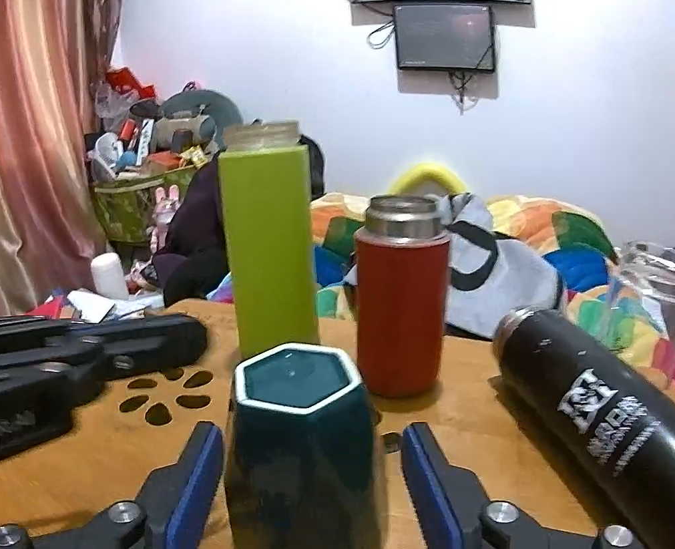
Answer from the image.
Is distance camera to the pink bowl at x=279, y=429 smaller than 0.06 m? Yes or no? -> not in view
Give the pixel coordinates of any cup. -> x=304, y=476
